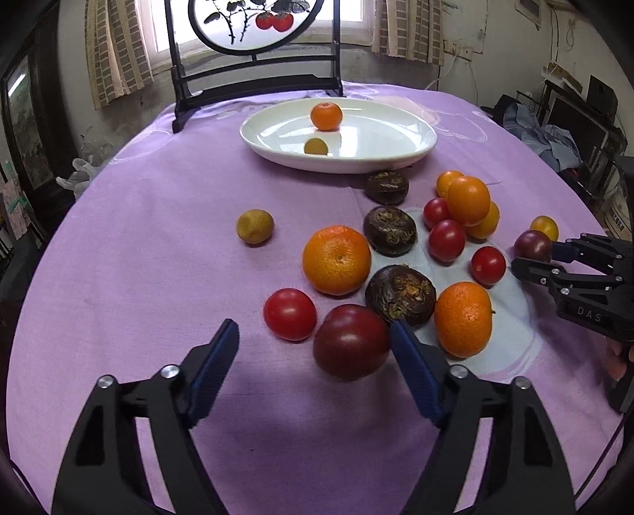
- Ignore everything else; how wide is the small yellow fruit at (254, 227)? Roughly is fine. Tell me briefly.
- To fit around the small yellow fruit at (254, 227), the fingers should spread 3 cm.
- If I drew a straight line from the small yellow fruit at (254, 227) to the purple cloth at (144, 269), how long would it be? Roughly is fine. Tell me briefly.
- Straight-line distance, the small yellow fruit at (254, 227) to the purple cloth at (144, 269): 10 cm.
